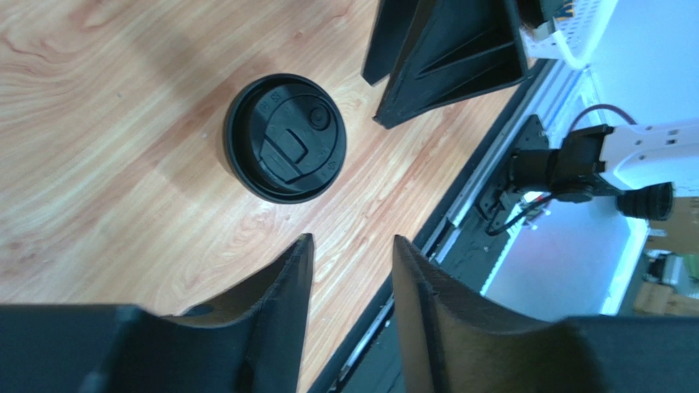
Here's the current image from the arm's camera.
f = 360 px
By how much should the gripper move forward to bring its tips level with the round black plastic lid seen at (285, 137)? 3.8 inches ahead.
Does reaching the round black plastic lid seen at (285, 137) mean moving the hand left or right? It's left for the round black plastic lid seen at (285, 137).
